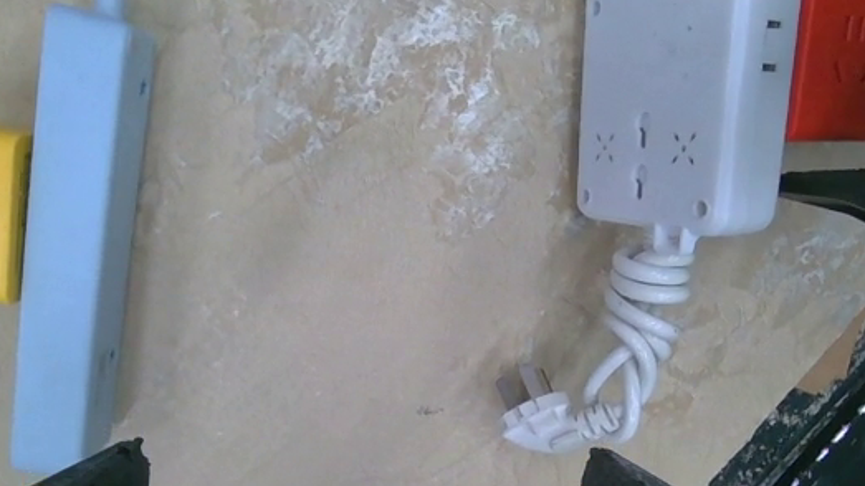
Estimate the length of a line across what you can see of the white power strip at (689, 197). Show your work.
Real size ≈ 7.8 cm
Edge pixels: (580, 176), (773, 214)
Apparent size = √((773 - 580)² + (214 - 176)²) = 197 px
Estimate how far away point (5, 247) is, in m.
0.241
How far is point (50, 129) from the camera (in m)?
0.239
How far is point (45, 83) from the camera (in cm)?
23.5
